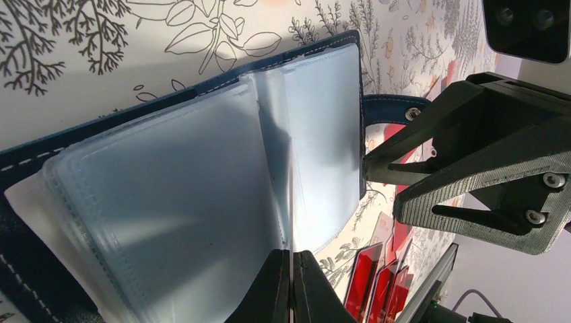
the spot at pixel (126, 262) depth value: 7.1 cm.
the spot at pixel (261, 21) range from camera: 10.8 cm.
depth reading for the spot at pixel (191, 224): 8.5 cm.
